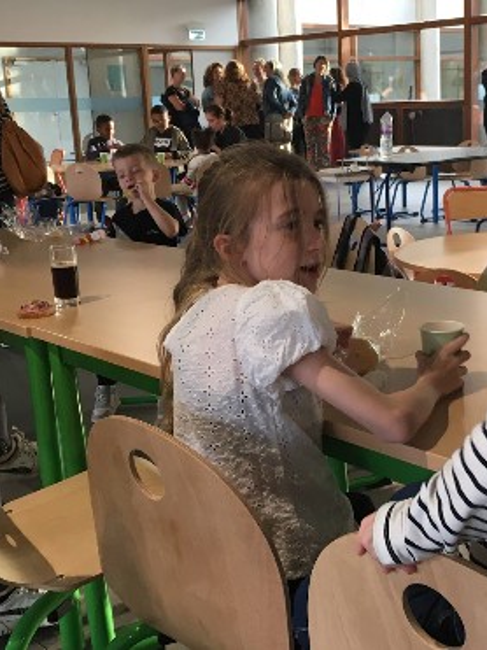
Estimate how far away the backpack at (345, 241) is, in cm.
291.8
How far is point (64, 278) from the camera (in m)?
2.088
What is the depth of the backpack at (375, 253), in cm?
287.7
